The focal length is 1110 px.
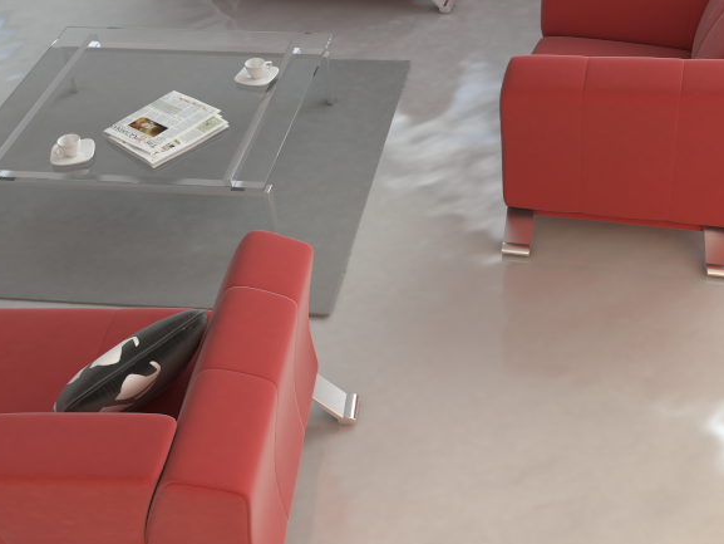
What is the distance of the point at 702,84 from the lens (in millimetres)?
3371

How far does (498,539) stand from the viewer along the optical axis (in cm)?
300

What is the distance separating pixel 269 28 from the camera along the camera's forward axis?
5.36 meters

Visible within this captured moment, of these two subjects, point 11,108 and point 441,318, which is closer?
point 441,318

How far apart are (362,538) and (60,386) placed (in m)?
0.90

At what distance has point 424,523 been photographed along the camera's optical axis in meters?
3.07

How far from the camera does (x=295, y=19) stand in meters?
5.41

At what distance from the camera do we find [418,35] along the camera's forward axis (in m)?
5.19

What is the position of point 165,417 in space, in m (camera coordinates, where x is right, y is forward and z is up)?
(-0.42, 2.46, -0.31)

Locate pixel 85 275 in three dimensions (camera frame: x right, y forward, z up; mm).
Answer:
(-965, 4027, -12)

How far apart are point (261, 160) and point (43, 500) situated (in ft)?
5.96

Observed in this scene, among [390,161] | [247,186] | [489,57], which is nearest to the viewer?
[247,186]

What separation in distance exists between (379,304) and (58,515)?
5.06ft

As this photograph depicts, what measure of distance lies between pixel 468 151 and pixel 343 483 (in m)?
1.70

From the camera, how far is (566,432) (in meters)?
3.26

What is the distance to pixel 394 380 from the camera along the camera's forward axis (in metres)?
3.50

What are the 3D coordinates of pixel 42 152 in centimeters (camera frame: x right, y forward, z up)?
(-115, 413, 43)

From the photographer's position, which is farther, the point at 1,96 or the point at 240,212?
the point at 1,96

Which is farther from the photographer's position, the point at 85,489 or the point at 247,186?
the point at 247,186

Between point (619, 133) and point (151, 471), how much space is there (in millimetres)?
1951

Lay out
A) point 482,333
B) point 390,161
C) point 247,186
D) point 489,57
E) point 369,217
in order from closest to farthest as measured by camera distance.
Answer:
point 482,333 < point 247,186 < point 369,217 < point 390,161 < point 489,57

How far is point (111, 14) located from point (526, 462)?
3466 mm

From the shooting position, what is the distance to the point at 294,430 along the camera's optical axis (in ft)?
9.99
